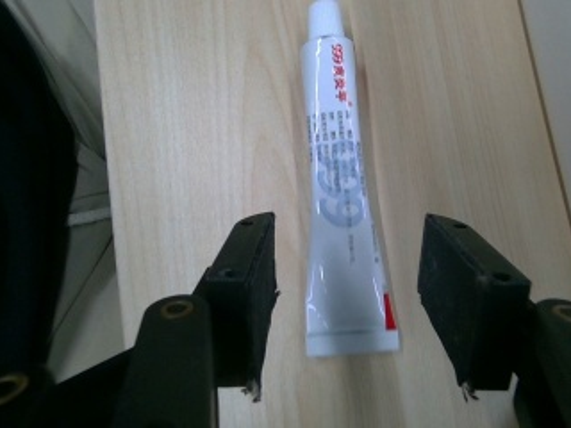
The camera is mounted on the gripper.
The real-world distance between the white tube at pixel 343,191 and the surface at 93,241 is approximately 20 cm.
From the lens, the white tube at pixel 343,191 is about 14 cm away.
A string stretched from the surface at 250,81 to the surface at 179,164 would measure 5 cm.
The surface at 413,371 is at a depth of 15 cm.
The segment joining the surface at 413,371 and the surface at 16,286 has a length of 22 cm.
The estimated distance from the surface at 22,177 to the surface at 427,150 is 22 cm.
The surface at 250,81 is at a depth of 17 cm.
